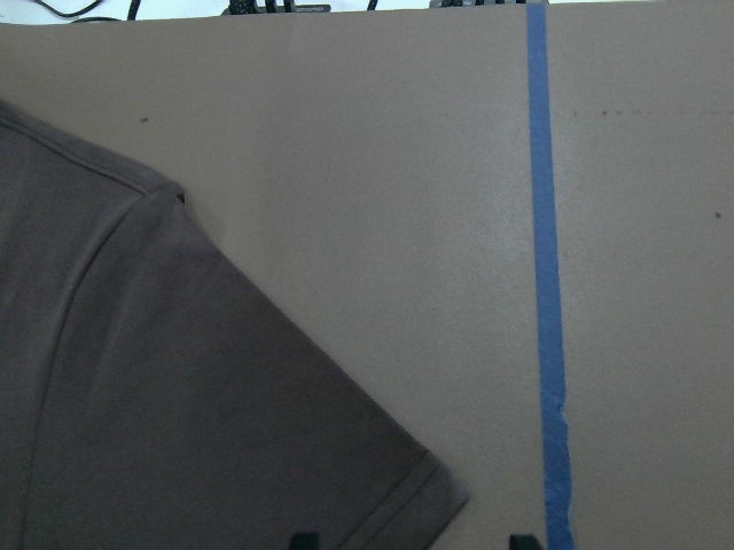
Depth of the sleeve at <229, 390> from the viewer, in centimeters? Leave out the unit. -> 22.9
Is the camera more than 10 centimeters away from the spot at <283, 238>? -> yes
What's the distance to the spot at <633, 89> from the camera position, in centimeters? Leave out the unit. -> 27.1
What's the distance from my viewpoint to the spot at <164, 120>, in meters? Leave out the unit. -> 0.295
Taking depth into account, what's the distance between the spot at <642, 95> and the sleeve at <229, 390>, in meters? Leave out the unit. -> 0.247
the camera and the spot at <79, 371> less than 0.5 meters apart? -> yes
